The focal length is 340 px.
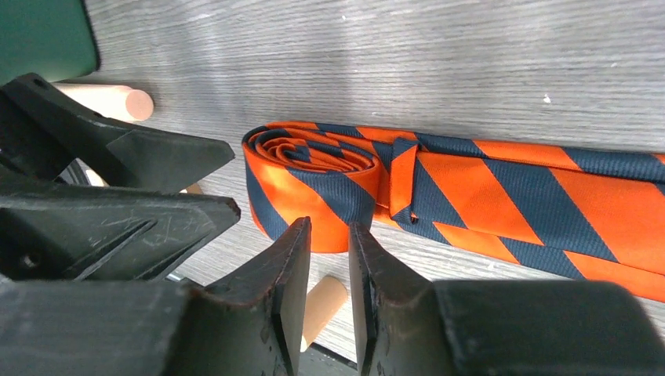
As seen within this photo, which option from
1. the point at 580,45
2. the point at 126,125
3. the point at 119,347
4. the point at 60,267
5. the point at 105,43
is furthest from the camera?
the point at 105,43

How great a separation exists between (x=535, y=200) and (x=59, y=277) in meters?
0.203

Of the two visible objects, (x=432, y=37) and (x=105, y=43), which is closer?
(x=432, y=37)

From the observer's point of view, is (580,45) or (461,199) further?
(461,199)

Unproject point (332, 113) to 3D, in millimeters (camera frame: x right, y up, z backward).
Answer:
(-1, 43, -192)

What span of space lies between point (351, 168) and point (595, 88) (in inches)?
4.09

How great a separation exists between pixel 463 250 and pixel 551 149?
6.8 cm

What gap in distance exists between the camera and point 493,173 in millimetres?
148

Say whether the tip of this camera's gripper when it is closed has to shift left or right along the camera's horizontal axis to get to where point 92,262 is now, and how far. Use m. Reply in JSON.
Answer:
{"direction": "left", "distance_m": 0.100}

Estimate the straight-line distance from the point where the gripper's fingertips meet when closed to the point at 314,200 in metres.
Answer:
0.017

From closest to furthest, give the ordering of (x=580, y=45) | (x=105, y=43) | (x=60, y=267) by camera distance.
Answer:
(x=580, y=45), (x=60, y=267), (x=105, y=43)

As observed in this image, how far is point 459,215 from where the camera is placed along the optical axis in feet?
0.525

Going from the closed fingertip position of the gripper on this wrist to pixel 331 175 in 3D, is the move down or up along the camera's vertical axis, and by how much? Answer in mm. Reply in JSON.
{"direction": "up", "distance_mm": 23}

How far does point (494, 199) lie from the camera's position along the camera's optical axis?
0.492 feet

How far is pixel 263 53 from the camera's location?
0.202m

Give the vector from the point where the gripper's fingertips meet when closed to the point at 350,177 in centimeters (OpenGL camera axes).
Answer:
(1.1, 2.2, -0.8)

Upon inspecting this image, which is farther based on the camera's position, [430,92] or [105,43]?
[105,43]

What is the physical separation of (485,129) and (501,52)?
0.032 metres

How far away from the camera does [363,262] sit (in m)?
0.096

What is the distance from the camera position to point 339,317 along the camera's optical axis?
26.4 cm

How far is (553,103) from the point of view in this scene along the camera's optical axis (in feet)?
0.436

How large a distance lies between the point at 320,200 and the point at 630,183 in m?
0.121

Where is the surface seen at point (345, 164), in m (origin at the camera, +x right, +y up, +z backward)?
(0.006, 0.013, -0.175)

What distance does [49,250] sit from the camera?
0.456 feet

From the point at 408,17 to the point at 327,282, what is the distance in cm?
17.6

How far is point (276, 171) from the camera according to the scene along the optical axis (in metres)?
0.161

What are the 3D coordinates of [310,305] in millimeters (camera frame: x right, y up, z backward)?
(-16, -77, -225)
